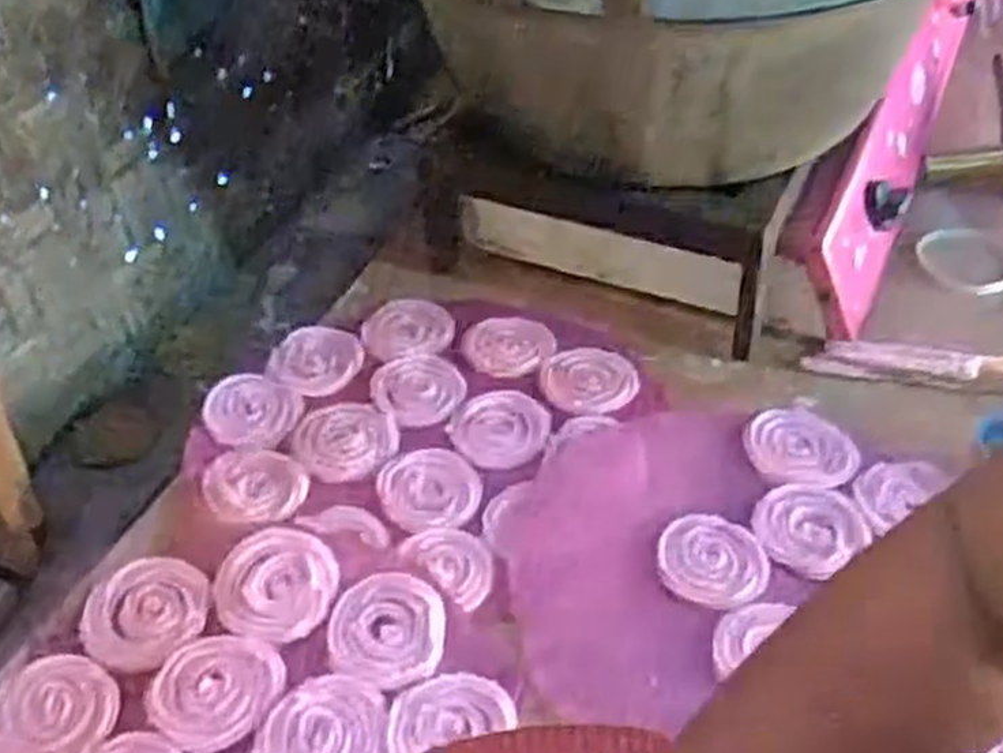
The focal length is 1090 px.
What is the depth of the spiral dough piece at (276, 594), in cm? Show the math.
Edges: (212, 586), (339, 586)
Physical span ≈ 8.5 cm
Apparent span = 339 - 212 = 127 px
Distance from the camera = focal length * physical span / apparent span = 1090 * 8.5 / 127 = 73.0 cm
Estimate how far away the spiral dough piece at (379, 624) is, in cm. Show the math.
Edges: (326, 629), (446, 629)
Physical span ≈ 7.8 cm
Apparent span = 446 - 326 = 120 px
Distance from the camera = focal length * physical span / apparent span = 1090 * 7.8 / 120 = 70.8 cm
